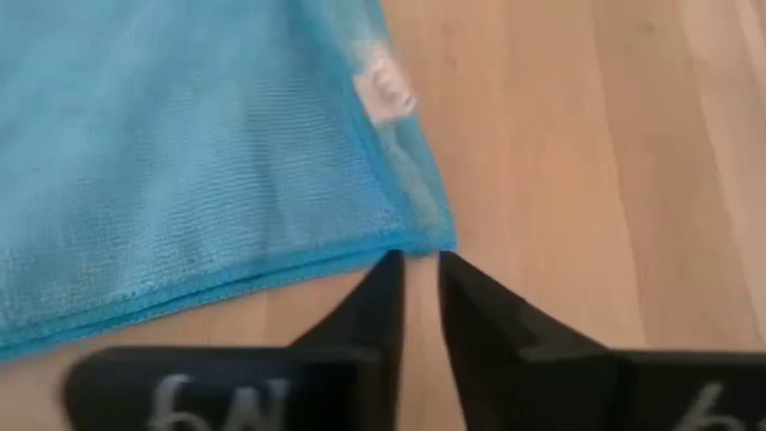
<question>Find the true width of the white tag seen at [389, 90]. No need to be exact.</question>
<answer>2 cm</answer>
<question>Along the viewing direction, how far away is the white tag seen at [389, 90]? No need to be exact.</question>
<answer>17 cm</answer>
